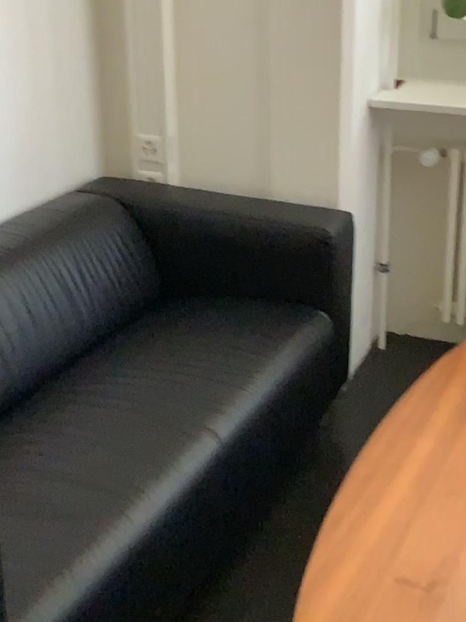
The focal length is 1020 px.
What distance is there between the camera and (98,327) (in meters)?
2.80

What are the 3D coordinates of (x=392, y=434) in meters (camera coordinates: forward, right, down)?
(2.23, 0.35, 0.27)

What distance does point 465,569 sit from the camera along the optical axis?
5.95 ft

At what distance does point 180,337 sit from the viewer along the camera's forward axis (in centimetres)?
263

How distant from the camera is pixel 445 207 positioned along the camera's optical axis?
331 cm

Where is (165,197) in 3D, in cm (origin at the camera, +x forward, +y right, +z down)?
(294, -19, -33)

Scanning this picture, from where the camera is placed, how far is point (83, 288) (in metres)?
2.74

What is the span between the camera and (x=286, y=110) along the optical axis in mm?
2953

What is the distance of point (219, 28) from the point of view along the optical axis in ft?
9.72

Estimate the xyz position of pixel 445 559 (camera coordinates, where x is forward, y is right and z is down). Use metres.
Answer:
(1.84, 0.38, 0.44)

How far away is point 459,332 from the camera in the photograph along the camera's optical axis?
345 centimetres

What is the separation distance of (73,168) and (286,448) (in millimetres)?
1108

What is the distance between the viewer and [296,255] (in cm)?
282
